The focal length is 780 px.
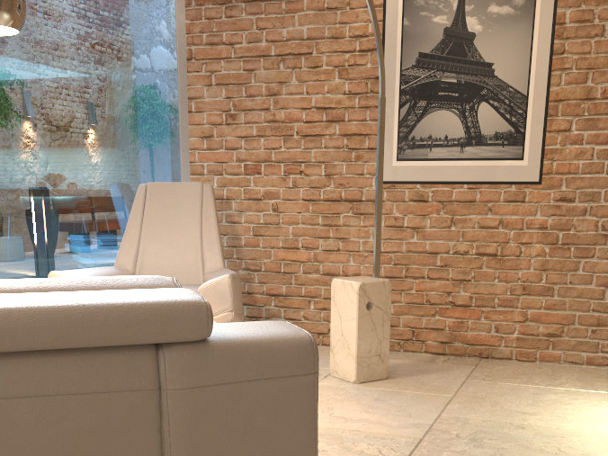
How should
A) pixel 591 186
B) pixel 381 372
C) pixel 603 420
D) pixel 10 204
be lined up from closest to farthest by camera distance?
pixel 603 420, pixel 381 372, pixel 591 186, pixel 10 204

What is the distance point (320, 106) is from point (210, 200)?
84 cm

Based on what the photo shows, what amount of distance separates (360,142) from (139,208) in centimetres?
136

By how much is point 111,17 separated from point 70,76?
0.48m

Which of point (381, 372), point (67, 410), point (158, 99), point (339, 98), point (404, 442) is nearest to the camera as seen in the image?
point (67, 410)

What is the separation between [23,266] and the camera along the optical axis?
580cm

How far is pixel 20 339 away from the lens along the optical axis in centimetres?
153

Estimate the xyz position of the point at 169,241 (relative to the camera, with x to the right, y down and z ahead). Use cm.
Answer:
(-80, 8, 475)

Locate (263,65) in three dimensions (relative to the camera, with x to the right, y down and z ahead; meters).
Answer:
(-0.24, -0.93, 4.97)

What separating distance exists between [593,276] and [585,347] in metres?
0.39

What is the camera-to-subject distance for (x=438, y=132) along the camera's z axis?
4607 millimetres

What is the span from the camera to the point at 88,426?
1589 mm

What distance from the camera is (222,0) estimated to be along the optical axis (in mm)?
5047

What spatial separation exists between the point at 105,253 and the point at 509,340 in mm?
2809

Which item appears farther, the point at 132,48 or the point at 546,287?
the point at 132,48

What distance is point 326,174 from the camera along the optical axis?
4864mm

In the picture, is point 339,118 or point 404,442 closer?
point 404,442

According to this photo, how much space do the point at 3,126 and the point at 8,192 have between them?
0.44 meters

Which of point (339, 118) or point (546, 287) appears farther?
point (339, 118)

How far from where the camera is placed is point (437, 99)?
4.60m

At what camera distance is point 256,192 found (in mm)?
5026

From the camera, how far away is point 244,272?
508 centimetres

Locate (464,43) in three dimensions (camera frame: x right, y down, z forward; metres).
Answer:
(0.86, -0.96, 4.55)
